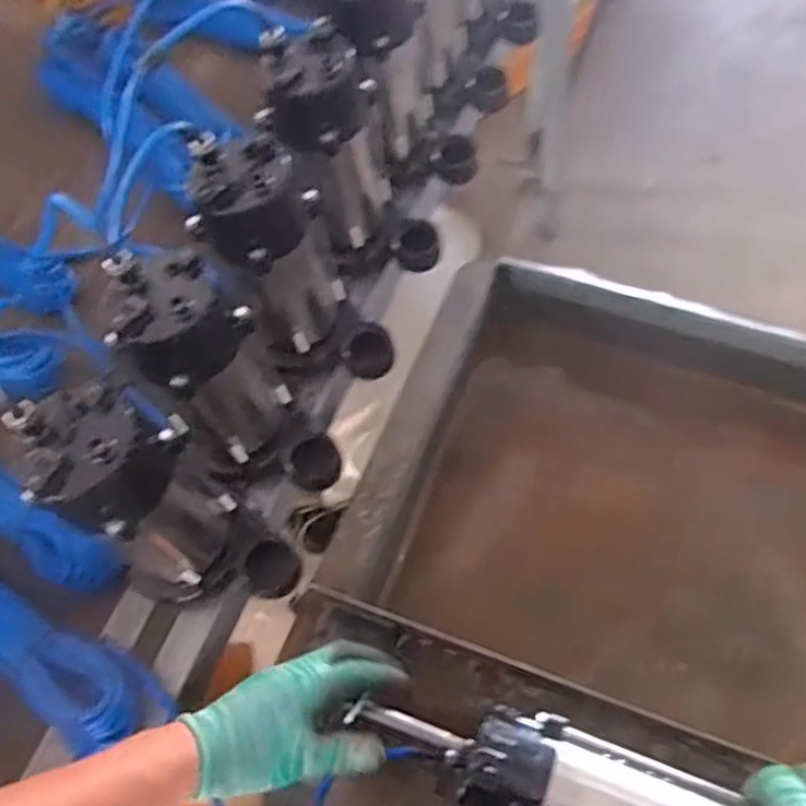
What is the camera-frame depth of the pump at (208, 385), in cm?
63.4
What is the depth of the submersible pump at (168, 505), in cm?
59.8
